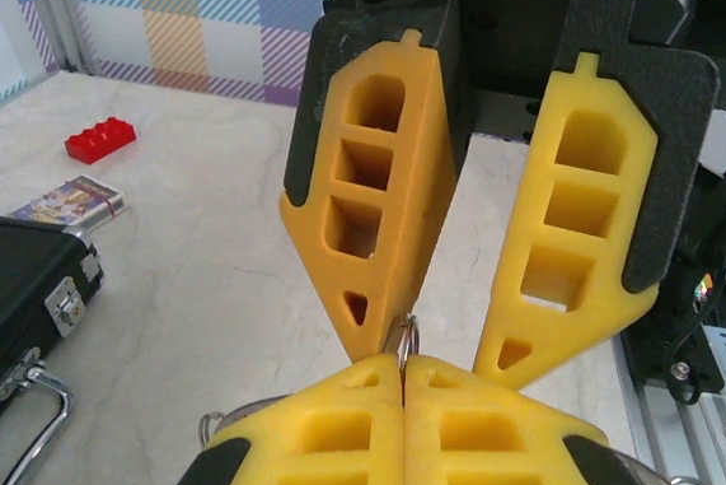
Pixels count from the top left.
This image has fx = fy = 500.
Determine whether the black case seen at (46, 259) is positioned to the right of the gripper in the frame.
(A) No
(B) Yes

(A) No

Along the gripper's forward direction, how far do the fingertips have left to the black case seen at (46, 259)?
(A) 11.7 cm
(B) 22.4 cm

(B) 22.4 cm

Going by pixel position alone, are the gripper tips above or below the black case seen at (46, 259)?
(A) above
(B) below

(B) below

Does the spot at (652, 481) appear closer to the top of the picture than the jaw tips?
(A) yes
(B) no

(B) no

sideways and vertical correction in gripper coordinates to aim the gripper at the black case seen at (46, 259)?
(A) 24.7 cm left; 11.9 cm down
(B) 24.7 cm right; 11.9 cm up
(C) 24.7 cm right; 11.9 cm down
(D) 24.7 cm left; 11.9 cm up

(A) 24.7 cm left; 11.9 cm down

